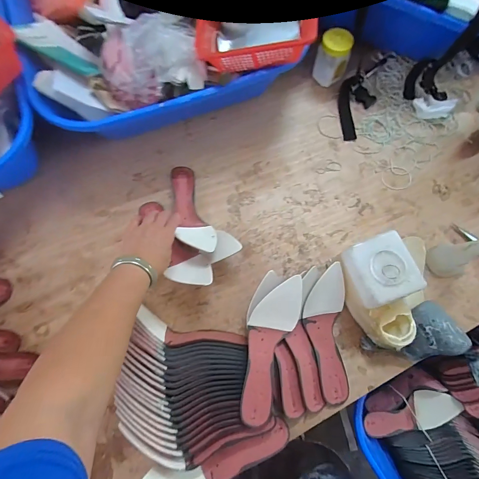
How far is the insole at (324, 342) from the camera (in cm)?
56.0
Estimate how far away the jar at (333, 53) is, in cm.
73.6
